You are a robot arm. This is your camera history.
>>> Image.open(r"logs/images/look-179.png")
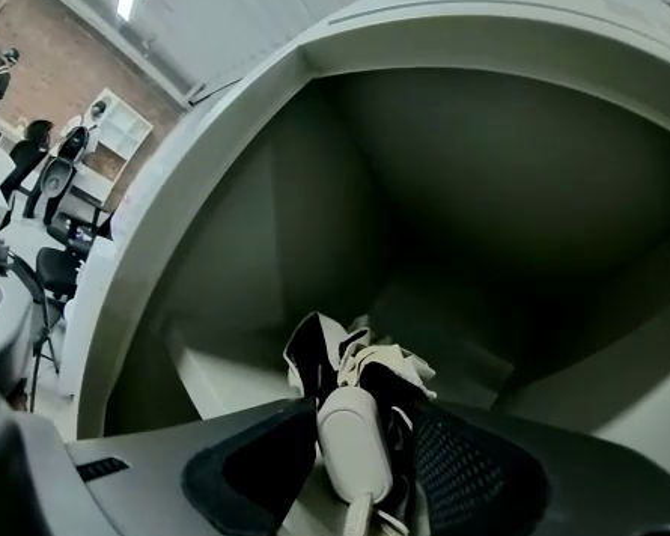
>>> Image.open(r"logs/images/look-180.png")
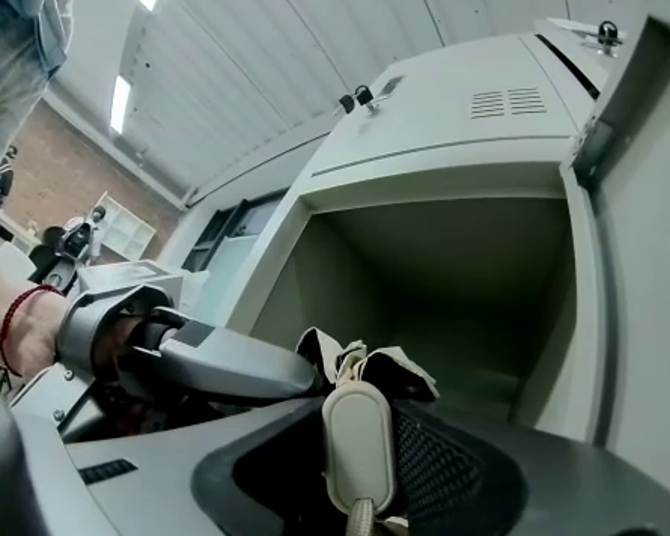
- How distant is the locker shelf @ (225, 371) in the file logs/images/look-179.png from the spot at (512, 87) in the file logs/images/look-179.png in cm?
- 24.2 centimeters.
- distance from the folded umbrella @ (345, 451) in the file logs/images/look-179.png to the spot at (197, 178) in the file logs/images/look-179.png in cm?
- 16.2 centimeters.
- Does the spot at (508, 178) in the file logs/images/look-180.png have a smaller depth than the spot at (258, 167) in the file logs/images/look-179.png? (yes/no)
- Yes.
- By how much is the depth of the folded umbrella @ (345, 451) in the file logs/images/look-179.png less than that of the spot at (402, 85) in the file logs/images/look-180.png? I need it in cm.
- 21.4 centimeters.
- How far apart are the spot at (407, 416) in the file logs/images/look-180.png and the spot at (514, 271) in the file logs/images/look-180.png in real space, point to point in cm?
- 25.1 centimeters.
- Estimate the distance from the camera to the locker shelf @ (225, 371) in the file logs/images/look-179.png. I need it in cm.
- 14.8 centimeters.
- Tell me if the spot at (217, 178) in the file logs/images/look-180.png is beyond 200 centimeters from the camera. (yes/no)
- Yes.
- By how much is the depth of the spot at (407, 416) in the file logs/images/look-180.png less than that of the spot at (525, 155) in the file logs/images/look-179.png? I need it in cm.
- 2.7 centimeters.
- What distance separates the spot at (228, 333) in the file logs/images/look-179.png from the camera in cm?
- 21.1 centimeters.
